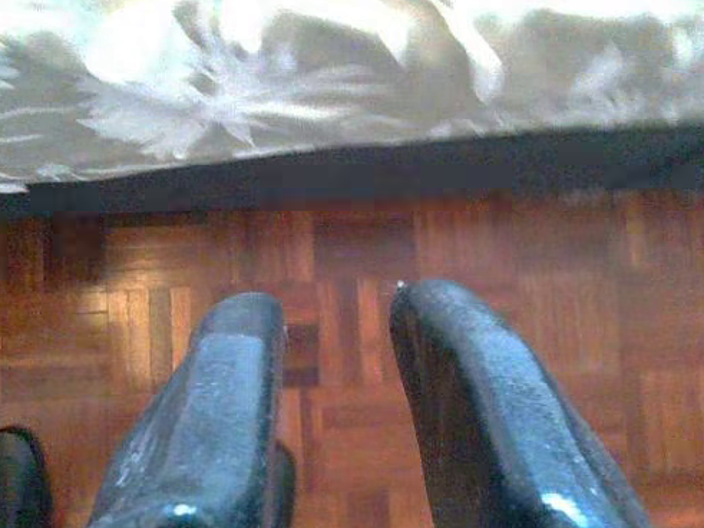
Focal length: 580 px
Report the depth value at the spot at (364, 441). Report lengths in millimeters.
Its depth is about 693 mm.

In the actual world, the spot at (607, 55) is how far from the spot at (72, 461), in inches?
About 26.9 in apart.

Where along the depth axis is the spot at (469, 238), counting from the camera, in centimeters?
Around 74.2 cm.

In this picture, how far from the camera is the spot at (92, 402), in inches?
That's 25.9 in.

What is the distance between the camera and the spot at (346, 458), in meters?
The camera is 0.690 m from the spot at (346, 458).

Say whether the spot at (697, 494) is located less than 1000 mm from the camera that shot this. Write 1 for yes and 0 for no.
1

